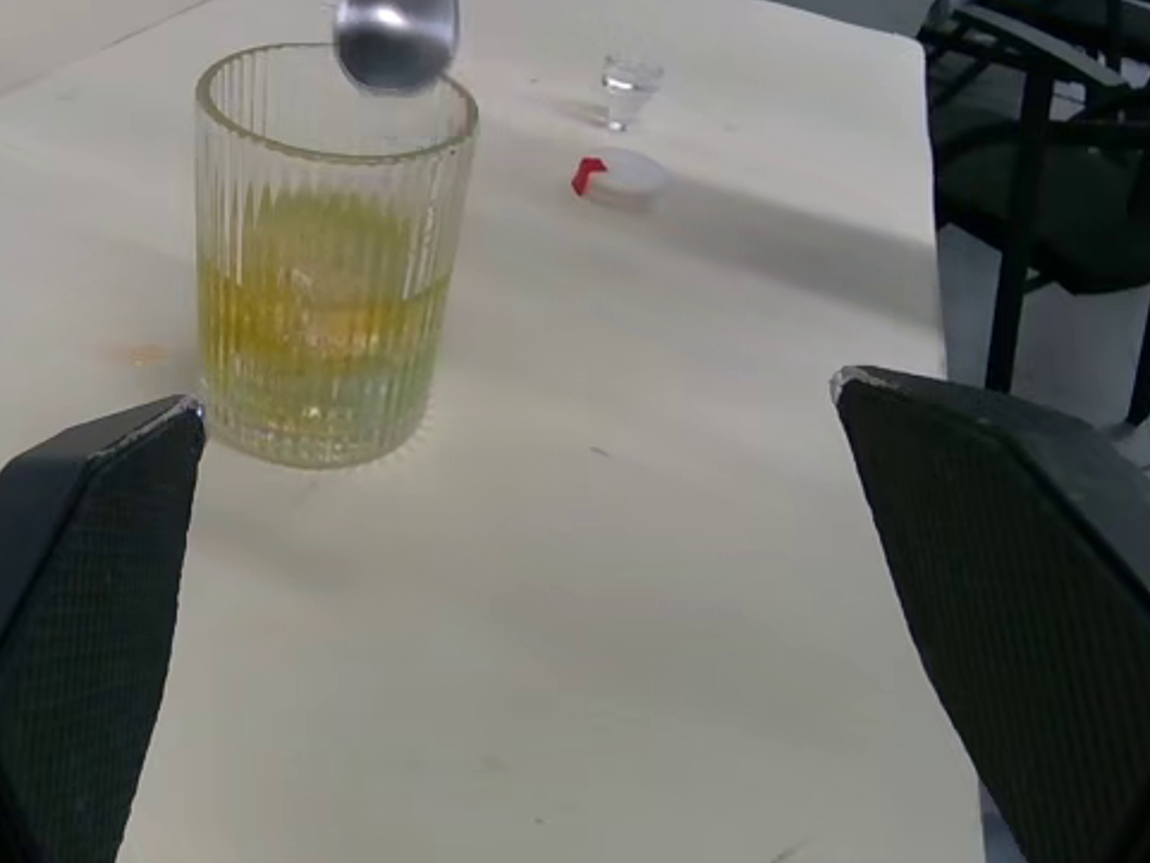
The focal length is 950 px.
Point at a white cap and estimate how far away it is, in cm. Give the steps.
Pixel: (618, 178)
Opposite edges: (578, 164), (658, 191)
Span in pixels = sqrt((658 - 578)^2 + (191 - 164)^2) = 84 px
Actual span ≈ 3.6 cm
Distance from the camera = focal length * actual span / span in pixels = 950 * 3.6 / 84 = 40.7 cm
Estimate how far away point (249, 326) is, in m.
0.240
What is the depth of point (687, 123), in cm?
48.3
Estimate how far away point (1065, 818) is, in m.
0.066
